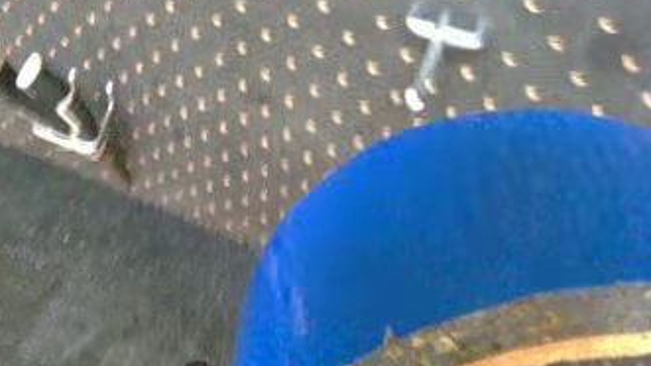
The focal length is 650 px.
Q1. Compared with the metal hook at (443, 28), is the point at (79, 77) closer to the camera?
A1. no

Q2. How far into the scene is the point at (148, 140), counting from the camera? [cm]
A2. 40.2 cm or so.

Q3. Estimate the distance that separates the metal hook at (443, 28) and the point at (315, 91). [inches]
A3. 3.0 in

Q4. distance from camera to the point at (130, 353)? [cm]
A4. It's 40.9 cm away.

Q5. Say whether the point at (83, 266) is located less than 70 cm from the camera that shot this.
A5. yes

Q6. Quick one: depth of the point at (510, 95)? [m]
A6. About 0.269 m from the camera.

